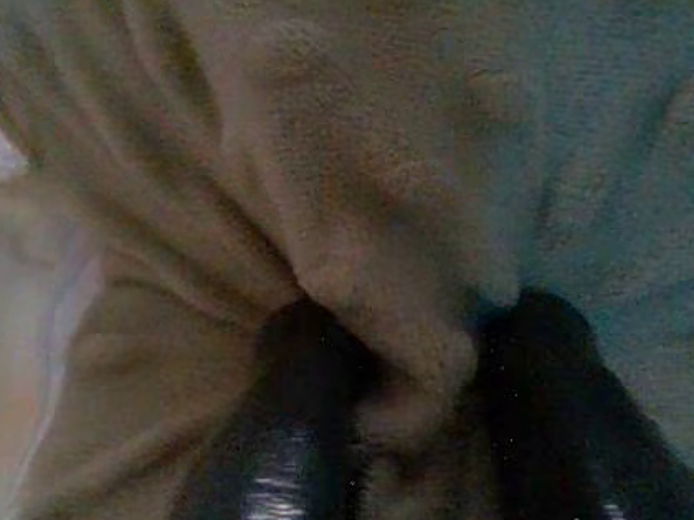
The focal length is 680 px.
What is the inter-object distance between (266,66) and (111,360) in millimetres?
62

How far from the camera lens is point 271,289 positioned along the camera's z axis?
0.093 meters

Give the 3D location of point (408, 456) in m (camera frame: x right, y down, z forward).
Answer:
(0.008, 0.025, 0.083)

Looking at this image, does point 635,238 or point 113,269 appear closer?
point 635,238

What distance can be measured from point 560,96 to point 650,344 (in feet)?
0.126

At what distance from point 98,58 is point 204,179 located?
24 mm

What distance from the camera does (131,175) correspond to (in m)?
0.110

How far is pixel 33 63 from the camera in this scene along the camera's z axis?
4.30 inches

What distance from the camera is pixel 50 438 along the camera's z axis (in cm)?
11.6

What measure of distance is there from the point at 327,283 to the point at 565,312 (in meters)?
0.031

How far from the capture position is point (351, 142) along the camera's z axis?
7.7cm

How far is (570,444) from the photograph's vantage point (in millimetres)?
64

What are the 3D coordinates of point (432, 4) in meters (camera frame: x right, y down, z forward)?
(0.009, -0.026, 0.071)

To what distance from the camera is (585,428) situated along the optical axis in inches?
2.55

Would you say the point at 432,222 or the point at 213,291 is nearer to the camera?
the point at 432,222

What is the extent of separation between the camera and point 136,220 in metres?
0.114

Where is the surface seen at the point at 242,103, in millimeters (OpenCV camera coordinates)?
(-12, -18, 81)

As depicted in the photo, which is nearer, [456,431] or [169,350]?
[456,431]

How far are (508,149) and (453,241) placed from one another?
13 mm

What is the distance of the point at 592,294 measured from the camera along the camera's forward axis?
0.092m
